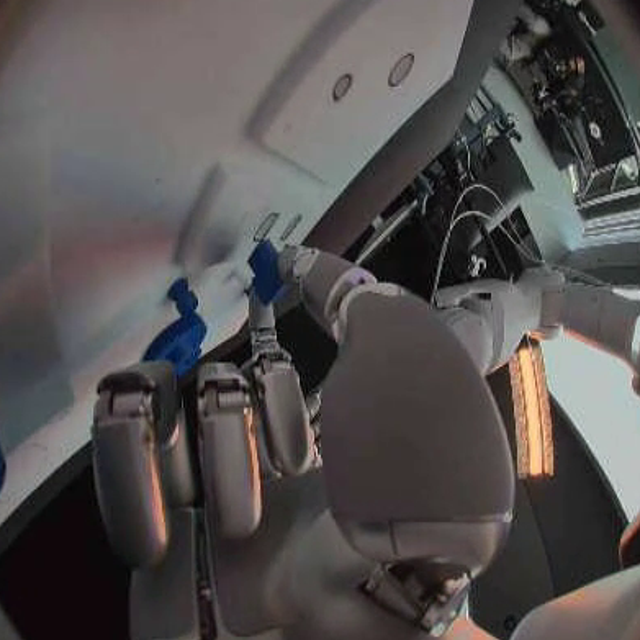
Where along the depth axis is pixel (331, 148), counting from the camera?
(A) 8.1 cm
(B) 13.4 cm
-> B
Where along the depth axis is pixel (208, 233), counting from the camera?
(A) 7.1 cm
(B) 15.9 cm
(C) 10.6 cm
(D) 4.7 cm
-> C
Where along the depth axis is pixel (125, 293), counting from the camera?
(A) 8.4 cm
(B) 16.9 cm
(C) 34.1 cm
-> A
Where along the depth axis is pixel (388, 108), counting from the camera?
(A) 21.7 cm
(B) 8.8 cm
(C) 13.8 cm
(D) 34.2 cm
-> C
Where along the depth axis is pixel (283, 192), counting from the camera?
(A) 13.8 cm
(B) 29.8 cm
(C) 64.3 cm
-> A
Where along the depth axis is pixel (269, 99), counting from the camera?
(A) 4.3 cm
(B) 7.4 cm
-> B
